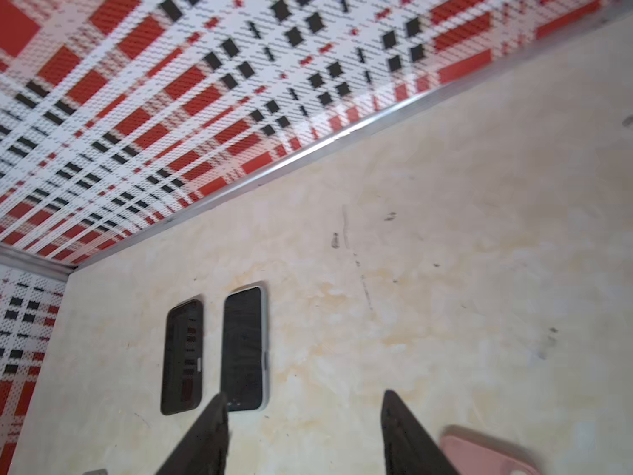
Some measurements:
For the TCP to aim directly at the pink phone case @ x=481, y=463, the required in-plane correction is one hundred forty-nine millimetres right and one hundred sixty-four millimetres down.
Projected onto the approach axis, the distance from the fingertips to the pink phone case comes to seventy-two millimetres.
